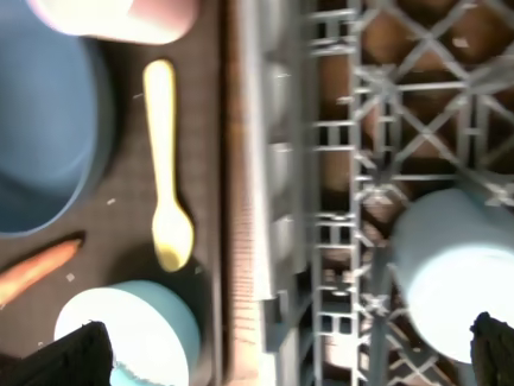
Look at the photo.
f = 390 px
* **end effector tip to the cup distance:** 10.1 centimetres
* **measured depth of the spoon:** 29.5 centimetres
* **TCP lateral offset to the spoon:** Left 9.3 centimetres
